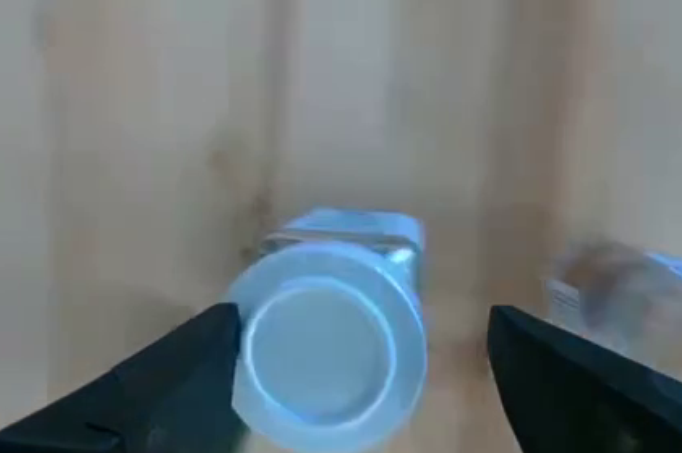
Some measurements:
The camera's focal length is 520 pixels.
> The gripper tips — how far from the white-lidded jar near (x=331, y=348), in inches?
0.5 in
